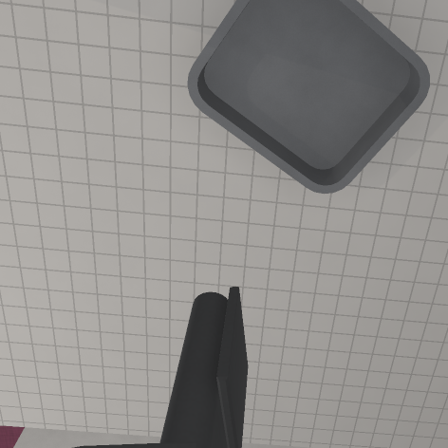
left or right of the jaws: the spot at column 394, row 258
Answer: Right.
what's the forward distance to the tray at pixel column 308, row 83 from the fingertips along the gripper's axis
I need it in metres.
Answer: Approx. 0.283 m.
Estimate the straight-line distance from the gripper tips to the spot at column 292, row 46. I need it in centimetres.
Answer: Approx. 28.4 cm.
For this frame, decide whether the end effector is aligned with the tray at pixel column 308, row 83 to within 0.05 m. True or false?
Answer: True.
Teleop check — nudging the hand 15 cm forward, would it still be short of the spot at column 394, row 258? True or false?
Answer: True.
